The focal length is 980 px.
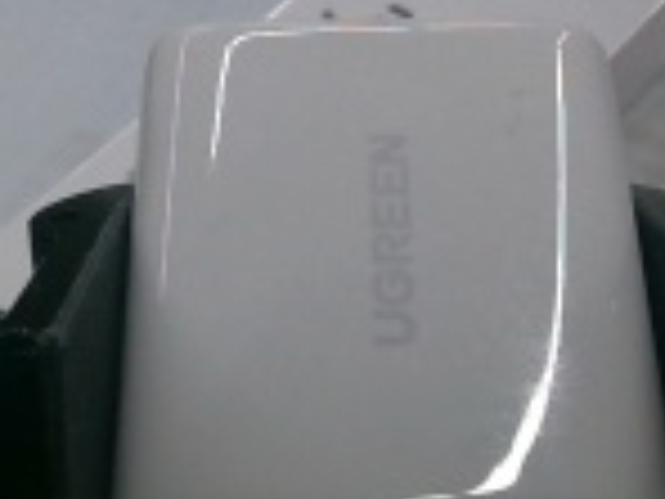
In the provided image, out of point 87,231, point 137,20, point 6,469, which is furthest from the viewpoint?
point 137,20

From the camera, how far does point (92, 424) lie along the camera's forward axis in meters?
0.09

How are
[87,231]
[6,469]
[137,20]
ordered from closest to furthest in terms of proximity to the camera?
[6,469] → [87,231] → [137,20]

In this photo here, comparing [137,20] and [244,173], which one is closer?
[244,173]

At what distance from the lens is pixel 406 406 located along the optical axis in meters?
0.09

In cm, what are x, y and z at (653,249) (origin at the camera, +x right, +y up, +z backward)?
(3.1, 0.0, -9.7)

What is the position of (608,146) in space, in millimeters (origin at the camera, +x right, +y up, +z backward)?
(28, 11, -102)

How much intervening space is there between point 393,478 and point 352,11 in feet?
0.67

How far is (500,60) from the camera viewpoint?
4.23 inches

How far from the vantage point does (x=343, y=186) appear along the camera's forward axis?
0.326 ft

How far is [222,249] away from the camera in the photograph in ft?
0.32

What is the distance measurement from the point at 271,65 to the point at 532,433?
4.9 centimetres

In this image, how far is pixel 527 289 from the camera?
3.72 inches

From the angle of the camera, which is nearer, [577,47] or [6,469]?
[6,469]

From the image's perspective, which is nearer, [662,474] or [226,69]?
[662,474]

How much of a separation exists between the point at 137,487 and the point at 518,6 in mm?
209

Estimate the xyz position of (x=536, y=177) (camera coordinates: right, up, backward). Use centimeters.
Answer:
(2.0, 0.7, -9.9)

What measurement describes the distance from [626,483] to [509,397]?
0.01m

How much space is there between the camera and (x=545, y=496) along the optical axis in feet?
0.29

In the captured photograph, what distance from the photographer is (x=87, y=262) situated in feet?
0.29

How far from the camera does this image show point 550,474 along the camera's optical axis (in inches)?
3.45

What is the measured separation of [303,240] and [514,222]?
0.82 inches
